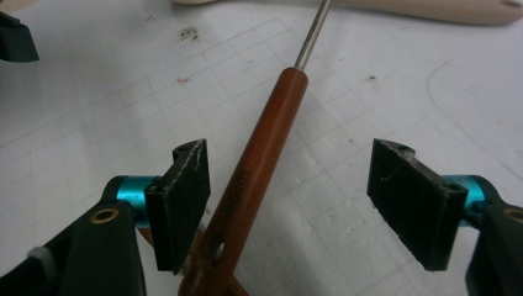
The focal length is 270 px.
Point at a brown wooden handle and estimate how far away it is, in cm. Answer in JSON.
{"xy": [210, 273], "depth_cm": 10.7}
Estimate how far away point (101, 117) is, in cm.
19.9
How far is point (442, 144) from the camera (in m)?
0.150
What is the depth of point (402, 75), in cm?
17.9
